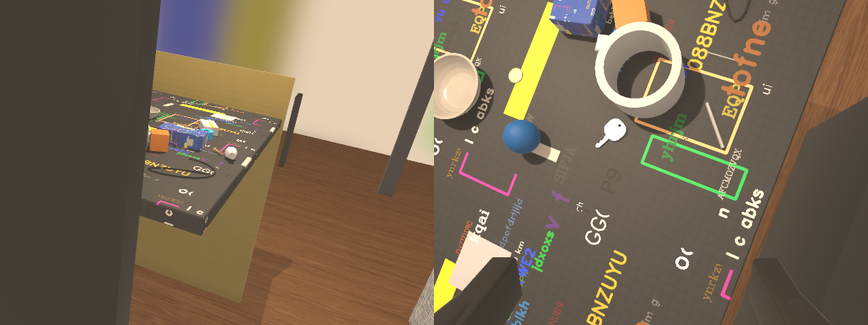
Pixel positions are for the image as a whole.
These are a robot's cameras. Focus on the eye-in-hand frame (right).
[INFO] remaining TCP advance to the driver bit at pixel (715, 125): 25.5 centimetres
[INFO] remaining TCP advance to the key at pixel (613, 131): 27.4 centimetres
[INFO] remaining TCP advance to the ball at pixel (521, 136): 25.4 centimetres
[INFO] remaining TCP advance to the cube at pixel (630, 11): 28.8 centimetres
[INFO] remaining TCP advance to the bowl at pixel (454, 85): 33.8 centimetres
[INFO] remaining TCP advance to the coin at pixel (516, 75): 32.8 centimetres
